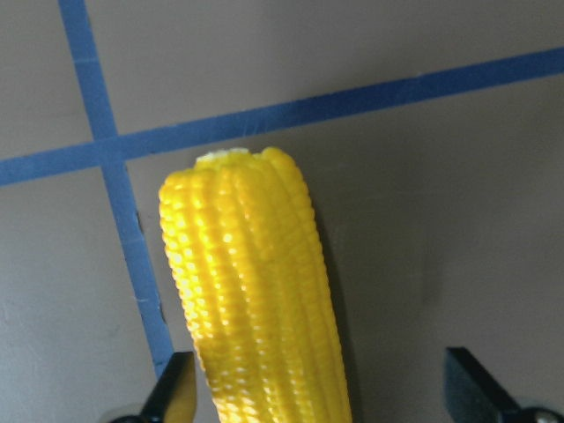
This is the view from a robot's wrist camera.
Operator: What lateral correction lines the TCP up with the corn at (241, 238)?
Options: 25 millimeters to the right | 25 millimeters to the left
Robot: 25 millimeters to the left
Operator: Do the fingers need to come up or go down in the wrist cam's view to aim at the corn?
Options: down | up
Robot: up
